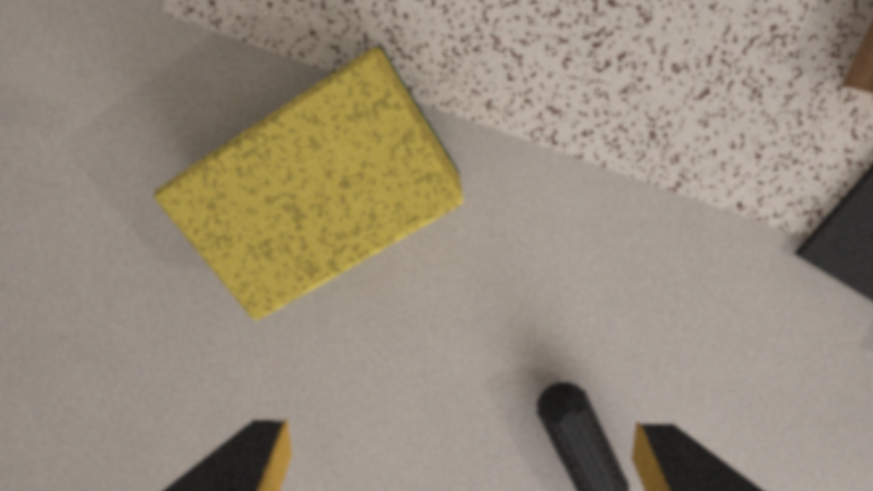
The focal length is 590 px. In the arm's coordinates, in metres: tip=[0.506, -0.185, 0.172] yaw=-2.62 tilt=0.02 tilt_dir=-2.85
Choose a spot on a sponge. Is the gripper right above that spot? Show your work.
Sponge: pixel (315, 187)
Spot straight below the gripper: (448, 221)
Error right in the picture ≈ -0.046 m
Error up in the picture ≈ 0.026 m
Picture right, in the arm's axes = (cos(yaw), sin(yaw)) = (cos(-2.62), sin(-2.62)) = (-0.867, -0.498)
Picture up, in the arm's axes = (-sin(yaw), cos(yaw)) = (0.498, -0.867)
Move = error right × picture right + error up × picture up = -0.046 × (-0.867, -0.498) + 0.026 × (0.498, -0.867) = (0.053, 0.000) m
New position = tip + move = (0.506, -0.185) + (0.053, 0.000) = (0.559, -0.185) m
Distance to move = √(0.053² + 0.000²) = 0.053 m
Lined up (within 0.02 m)? 0.053 ≥ 0.02, so no
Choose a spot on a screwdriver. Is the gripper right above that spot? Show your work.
Screwdriver: pixel (588, 458)
Spot straight below the gripper: (448, 221)
Error right in the picture ≈ 0.059 m
Error up in the picture ≈ -0.102 m
Picture right, in the arm's axes = (cos(yaw), sin(yaw)) = (cos(-2.62), sin(-2.62)) = (-0.867, -0.498)
Picture up, in the arm's axes = (-sin(yaw), cos(yaw)) = (0.498, -0.867)
Move = error right × picture right + error up × picture up = 0.059 × (-0.867, -0.498) + (-0.102) × (0.498, -0.867) = (-0.102, 0.059) m
New position = tip + move = (0.506, -0.185) + (-0.102, 0.059) = (0.404, -0.126) m
Distance to move = √((-0.102)² + 0.059²) = 0.118 m
Lined up (within 0.02 m)? 0.118 ≥ 0.02, so no
